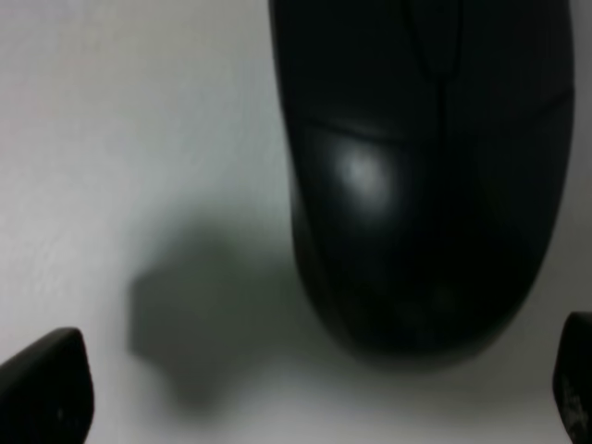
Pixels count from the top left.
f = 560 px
How far is the spot at [79, 118] from me, looking through this camera, in millimeters? No need to be exact. Leave out the unit. 119
Give the range difference of the spot at [293, 413] relative to the spot at [377, 216]. Give it in millimeters. No need to be exact. Leave out the unit. 31
I need to know: is the spot at [184, 179] over 200 mm from the camera? (Y/N) N
Tell me how far it is between the spot at [429, 337] and the spot at [322, 195]. Give it in millimeters. No need to be exact. Leave out the unit. 33
What's the range from the camera to the spot at [322, 195], in millimeters? No need to be exact. Leave out the unit. 101
The spot at [429, 337] is how far from the camera, in millimeters? No need to be exact. Leave out the unit. 106
The spot at [88, 109] from the spot at [377, 216], distance, in millimeters? No need to be exact. Leave out the unit. 66
